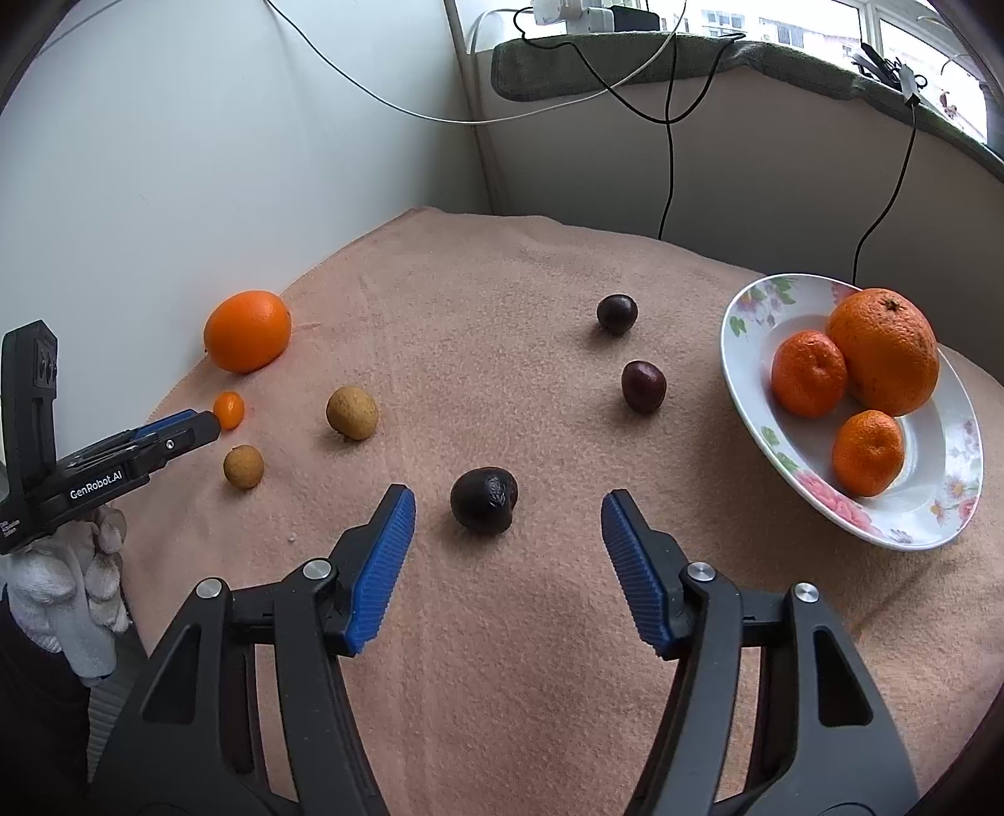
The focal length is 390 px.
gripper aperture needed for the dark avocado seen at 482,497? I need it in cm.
2.5 cm

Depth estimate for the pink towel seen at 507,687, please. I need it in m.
0.105 m

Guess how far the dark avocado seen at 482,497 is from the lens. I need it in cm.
14.0 cm

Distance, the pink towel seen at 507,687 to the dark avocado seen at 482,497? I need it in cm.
7.2 cm

